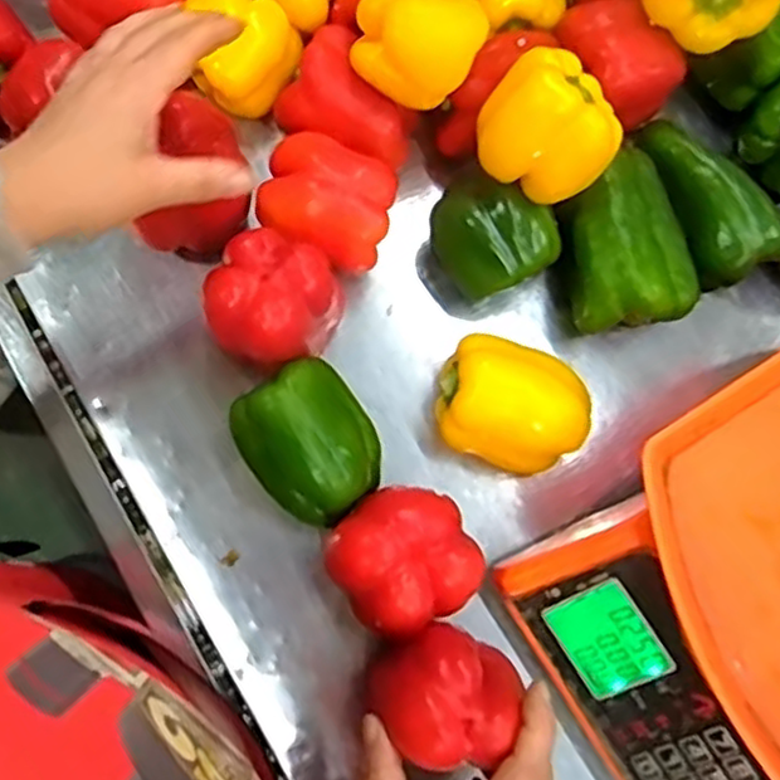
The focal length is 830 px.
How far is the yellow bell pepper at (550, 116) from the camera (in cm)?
51.1
